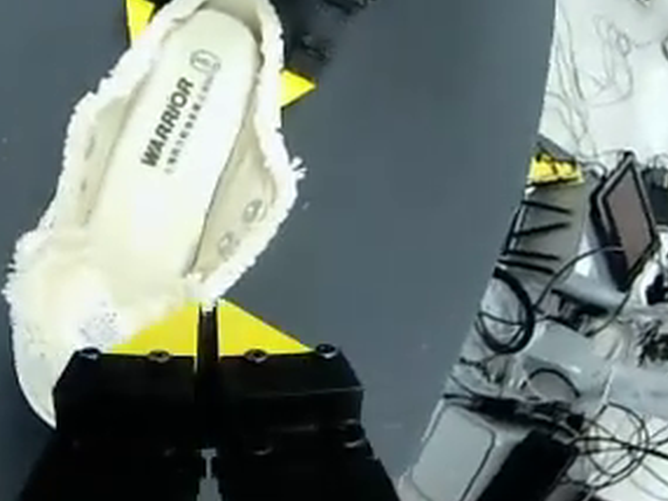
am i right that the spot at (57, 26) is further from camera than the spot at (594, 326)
nope
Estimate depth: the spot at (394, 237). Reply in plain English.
The spot at (394, 237) lies at roughly 0.322 m from the camera.
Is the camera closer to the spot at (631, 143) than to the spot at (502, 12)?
nope
